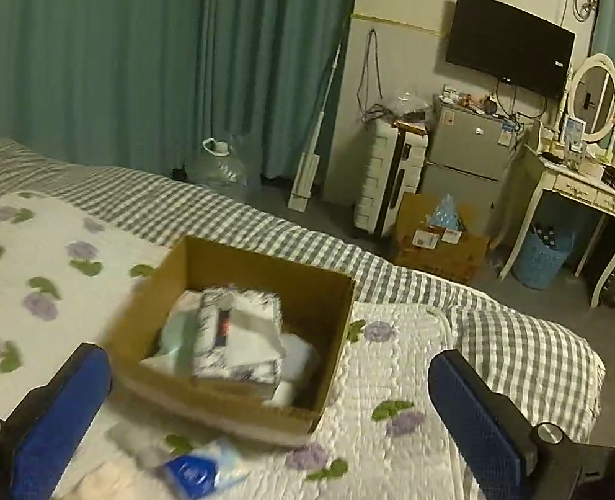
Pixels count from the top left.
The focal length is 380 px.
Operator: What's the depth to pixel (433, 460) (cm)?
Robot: around 33.5 cm
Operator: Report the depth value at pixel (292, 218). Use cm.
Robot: around 215.4 cm
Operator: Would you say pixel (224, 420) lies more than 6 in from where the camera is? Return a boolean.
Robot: true
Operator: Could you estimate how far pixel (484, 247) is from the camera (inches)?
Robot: around 61.6 in
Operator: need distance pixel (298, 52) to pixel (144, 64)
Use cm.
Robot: around 90.7 cm
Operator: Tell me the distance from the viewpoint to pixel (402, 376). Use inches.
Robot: around 17.6 in
